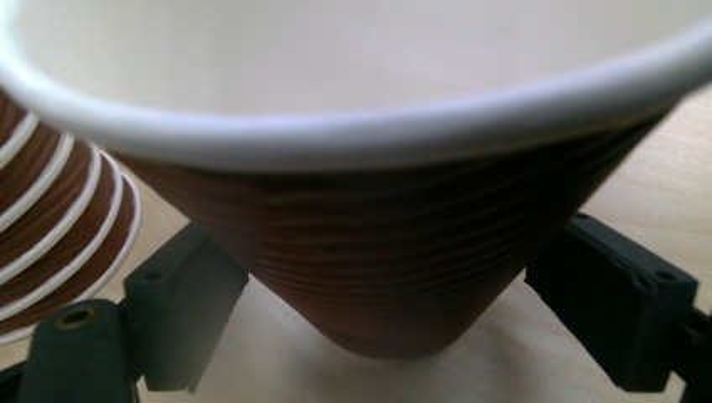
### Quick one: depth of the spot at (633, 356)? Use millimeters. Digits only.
65

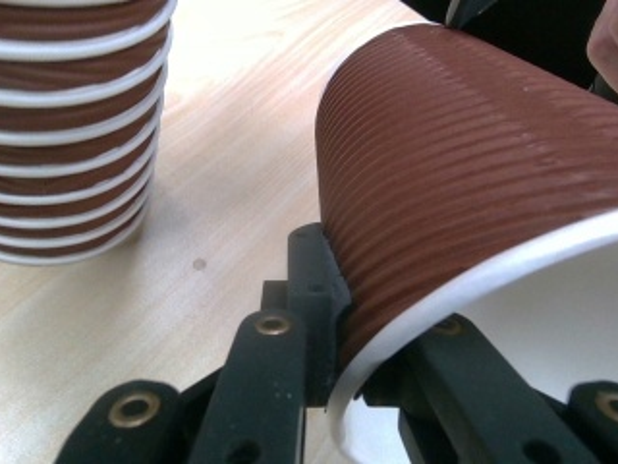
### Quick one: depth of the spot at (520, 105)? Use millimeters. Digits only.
88

